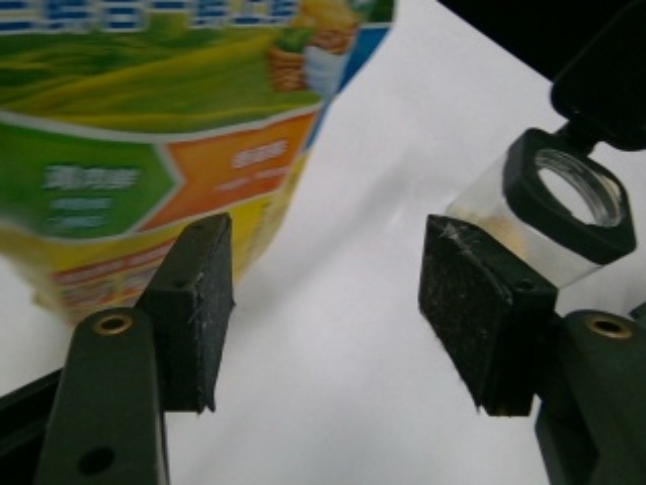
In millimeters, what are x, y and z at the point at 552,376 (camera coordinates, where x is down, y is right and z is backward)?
(22, 37, -74)

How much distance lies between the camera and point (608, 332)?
0.232 ft

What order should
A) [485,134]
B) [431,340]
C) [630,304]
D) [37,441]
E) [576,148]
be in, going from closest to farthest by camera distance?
[37,441] → [431,340] → [576,148] → [630,304] → [485,134]

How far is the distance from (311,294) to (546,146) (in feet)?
0.543

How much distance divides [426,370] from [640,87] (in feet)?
0.653

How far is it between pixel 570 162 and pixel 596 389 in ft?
0.840

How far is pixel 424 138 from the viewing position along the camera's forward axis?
374 mm

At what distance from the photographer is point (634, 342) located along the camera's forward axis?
0.068 metres

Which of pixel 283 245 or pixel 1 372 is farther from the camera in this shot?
pixel 283 245

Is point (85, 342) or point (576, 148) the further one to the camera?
point (576, 148)

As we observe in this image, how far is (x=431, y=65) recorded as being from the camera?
443 mm

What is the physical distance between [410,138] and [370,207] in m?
0.094

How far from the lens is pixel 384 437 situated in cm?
22.0

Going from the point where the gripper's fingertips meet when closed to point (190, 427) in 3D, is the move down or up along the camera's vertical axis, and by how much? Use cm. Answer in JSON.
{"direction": "down", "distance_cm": 7.8}

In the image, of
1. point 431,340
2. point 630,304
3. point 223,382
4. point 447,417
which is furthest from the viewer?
point 630,304

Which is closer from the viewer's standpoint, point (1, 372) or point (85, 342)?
point (85, 342)

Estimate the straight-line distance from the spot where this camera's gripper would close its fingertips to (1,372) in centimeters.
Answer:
14.8

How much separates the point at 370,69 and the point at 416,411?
0.956 feet

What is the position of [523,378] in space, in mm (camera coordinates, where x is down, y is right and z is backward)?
(24, 35, -80)

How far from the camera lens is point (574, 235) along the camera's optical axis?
0.241 metres

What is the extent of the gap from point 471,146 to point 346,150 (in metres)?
0.132

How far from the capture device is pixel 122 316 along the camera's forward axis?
69 mm

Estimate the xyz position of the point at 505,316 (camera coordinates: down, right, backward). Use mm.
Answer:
(12, 30, -76)

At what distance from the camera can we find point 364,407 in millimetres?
224

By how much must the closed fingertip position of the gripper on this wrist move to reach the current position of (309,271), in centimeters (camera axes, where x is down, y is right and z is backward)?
(1.5, -0.8, -14.3)

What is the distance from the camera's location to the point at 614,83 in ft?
0.863

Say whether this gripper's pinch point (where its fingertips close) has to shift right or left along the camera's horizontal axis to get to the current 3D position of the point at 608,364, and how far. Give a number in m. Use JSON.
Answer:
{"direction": "right", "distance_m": 0.039}
